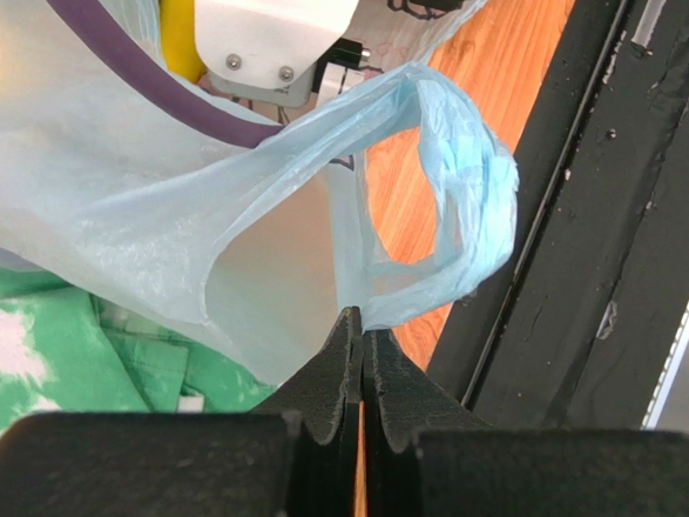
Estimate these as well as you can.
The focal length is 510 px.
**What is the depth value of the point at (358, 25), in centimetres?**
30.5 cm

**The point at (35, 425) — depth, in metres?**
0.034 m

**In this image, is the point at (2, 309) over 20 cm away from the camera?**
yes

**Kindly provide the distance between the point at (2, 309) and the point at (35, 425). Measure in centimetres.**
29.1 cm

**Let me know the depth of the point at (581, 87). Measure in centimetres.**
34.5 cm

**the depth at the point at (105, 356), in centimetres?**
27.5 cm

